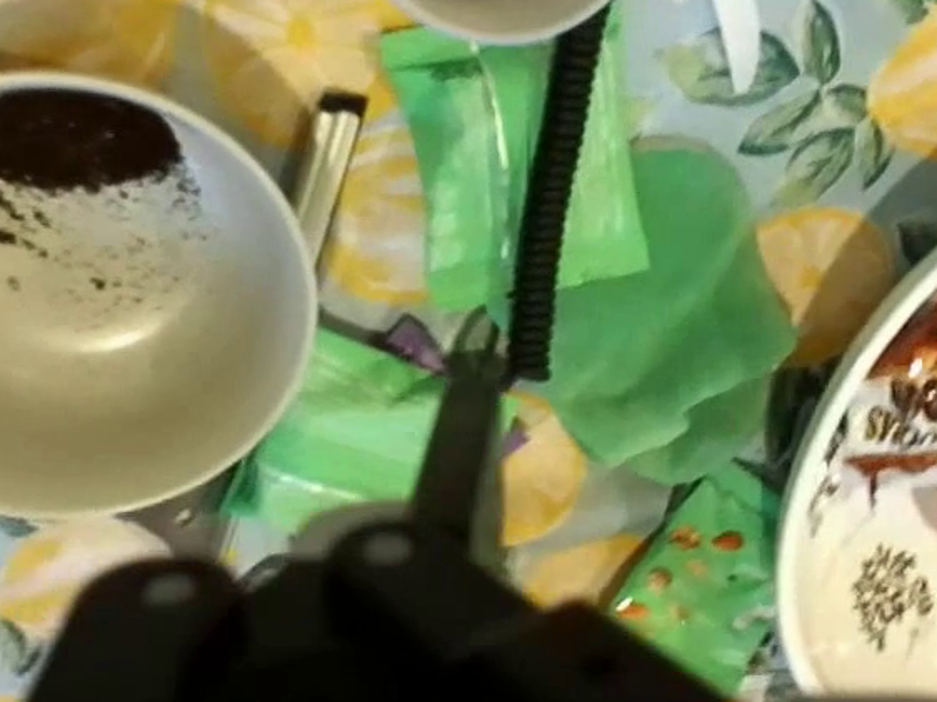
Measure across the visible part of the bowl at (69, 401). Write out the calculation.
Actual size ≈ 13.4 cm
Edge pixels: (9, 514), (85, 79)
Size in the image = sqrt((85 - 9)^2 + (514 - 79)^2) = 442 px
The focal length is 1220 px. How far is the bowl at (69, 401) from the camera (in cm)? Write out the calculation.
Depth = focal length * actual size / size in the image = 1220 * 13.4 / 442 = 37.0 cm
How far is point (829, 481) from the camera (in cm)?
49.9
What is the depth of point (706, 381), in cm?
45.9
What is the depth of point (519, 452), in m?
0.486
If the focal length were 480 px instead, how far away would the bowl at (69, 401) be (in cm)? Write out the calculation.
Depth = focal length * actual size / size in the image = 480 * 13.4 / 442 = 14.6 cm
